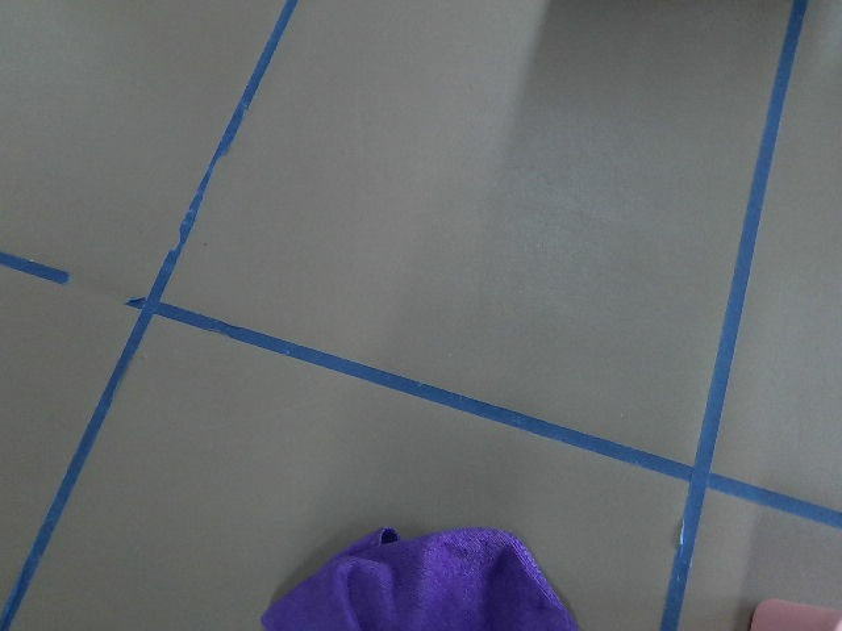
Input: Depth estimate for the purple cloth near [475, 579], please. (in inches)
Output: The depth is 14.8 inches.
